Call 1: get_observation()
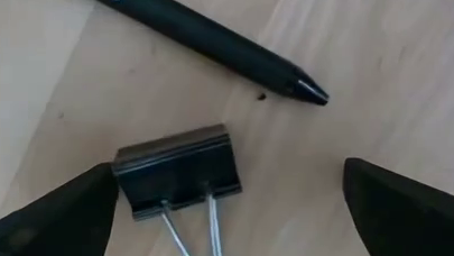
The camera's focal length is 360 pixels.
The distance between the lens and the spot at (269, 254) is 11.1 centimetres.
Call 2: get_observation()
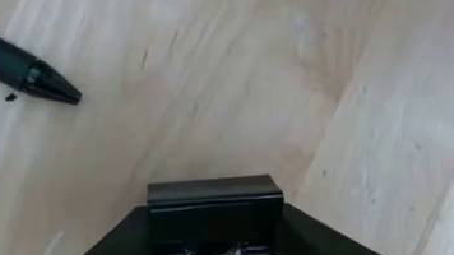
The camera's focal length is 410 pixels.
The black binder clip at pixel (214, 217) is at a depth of 9.9 centimetres.
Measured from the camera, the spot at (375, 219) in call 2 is 13.1 centimetres away.
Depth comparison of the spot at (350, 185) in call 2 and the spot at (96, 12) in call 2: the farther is the spot at (350, 185) in call 2.
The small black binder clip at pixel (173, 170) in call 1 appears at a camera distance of 9.5 centimetres.
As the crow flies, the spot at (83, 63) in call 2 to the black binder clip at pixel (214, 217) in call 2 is 5.1 centimetres.
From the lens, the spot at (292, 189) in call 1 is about 10.9 centimetres away.
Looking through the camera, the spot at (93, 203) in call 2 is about 10.3 centimetres away.
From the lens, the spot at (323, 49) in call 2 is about 12.5 centimetres away.
